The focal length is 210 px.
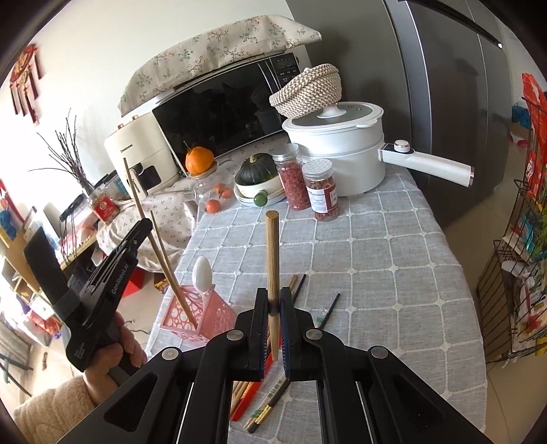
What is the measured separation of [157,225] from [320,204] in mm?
569

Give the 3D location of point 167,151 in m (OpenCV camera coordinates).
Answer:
(-0.378, -0.311, 0.624)

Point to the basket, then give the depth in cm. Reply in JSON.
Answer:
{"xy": [190, 311], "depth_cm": 29.6}

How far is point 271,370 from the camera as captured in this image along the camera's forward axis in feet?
0.848

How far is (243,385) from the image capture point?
0.806ft

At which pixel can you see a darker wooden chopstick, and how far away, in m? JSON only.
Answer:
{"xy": [272, 259], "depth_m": 0.111}

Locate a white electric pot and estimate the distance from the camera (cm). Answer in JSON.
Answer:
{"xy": [342, 153], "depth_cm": 37.0}

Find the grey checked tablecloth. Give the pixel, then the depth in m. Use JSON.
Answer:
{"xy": [376, 266], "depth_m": 0.321}

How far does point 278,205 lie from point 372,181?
236 millimetres

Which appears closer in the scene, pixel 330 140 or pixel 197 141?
pixel 330 140

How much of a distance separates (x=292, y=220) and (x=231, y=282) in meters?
0.189

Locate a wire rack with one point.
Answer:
(512, 273)

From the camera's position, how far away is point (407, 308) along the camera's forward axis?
0.251m

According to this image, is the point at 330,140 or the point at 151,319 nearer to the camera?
the point at 330,140

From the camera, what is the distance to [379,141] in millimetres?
365

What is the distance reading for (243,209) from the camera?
0.559 metres

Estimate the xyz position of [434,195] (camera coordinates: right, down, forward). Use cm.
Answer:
(47.1, -13.3, 48.3)

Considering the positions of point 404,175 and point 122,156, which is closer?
point 404,175

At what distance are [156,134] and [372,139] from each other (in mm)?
654

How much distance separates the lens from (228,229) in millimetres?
518

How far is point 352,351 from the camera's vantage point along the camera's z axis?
70 mm

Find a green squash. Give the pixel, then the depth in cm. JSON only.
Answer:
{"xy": [255, 171], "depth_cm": 49.5}

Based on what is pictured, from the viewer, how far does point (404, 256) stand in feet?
1.021
